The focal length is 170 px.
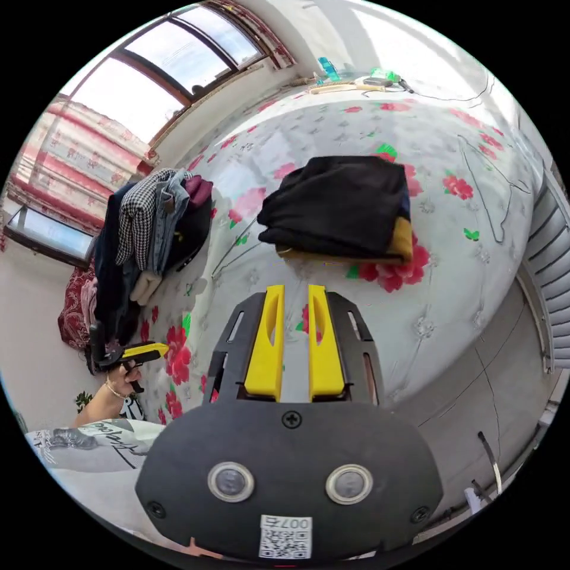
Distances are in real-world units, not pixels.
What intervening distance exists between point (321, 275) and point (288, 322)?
10.5cm

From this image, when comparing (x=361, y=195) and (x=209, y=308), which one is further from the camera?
(x=209, y=308)

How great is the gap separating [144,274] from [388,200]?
78.9 cm

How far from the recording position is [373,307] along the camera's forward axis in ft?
0.81

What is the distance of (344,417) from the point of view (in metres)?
0.04

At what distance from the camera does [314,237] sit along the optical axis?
270mm

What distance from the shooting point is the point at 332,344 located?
75 mm

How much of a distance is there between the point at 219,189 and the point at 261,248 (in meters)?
0.43

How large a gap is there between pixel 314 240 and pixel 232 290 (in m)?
0.23

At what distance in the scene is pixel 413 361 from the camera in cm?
19.9

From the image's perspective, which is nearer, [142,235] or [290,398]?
[290,398]

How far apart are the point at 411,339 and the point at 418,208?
0.26 metres

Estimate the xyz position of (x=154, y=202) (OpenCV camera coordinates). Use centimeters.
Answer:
(-38.1, -25.7, 34.9)

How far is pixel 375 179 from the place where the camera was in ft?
0.79

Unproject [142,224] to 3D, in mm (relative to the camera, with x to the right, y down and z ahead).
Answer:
(-410, -190, 349)

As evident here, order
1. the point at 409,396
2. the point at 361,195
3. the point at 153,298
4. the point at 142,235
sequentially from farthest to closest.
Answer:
the point at 153,298
the point at 142,235
the point at 361,195
the point at 409,396

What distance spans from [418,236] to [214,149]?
1310 millimetres

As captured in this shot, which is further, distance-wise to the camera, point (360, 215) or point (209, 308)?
point (209, 308)

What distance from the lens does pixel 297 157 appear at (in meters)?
0.43

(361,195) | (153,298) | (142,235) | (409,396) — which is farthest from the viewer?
(153,298)

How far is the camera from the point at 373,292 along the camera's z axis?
9.97 inches

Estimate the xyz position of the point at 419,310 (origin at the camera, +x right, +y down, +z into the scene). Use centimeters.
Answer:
(21.1, 3.0, 21.3)

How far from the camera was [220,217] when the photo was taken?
0.50m
